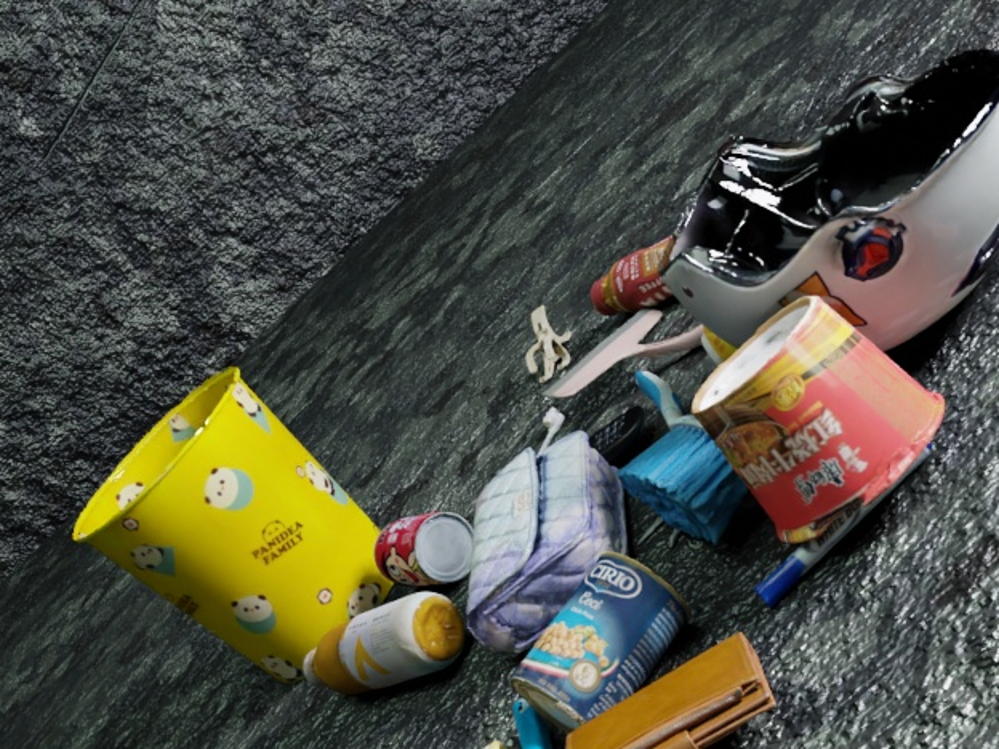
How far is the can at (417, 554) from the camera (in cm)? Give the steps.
Edge pixels: (374, 549), (473, 549)
Actual size ≈ 9.2 cm
Size in pixels = 473 - 374 = 99 px
Focal length ≈ 1470 px
Distance = focal length * actual size / size in pixels = 1470 * 9.2 / 99 = 136.6 cm
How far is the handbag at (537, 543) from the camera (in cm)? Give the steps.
Edge pixels: (467, 624), (618, 476)
Actual size ≈ 17.3 cm
Size in pixels = sqrt((618 - 467)^2 + (624 - 476)^2) = 211 px
Distance = focal length * actual size / size in pixels = 1470 * 17.3 / 211 = 120.5 cm
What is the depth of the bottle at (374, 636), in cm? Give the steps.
Edge pixels: (308, 677), (462, 617)
Actual size ≈ 14.4 cm
Size in pixels = sqrt((462 - 308)^2 + (677 - 617)^2) = 165 px
Distance = focal length * actual size / size in pixels = 1470 * 14.4 / 165 = 128.3 cm
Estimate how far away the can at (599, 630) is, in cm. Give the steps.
Edge pixels: (656, 574), (548, 718)
Actual size ≈ 12.1 cm
Size in pixels = sqrt((656 - 548)^2 + (718 - 574)^2) = 180 px
Distance = focal length * actual size / size in pixels = 1470 * 12.1 / 180 = 98.8 cm
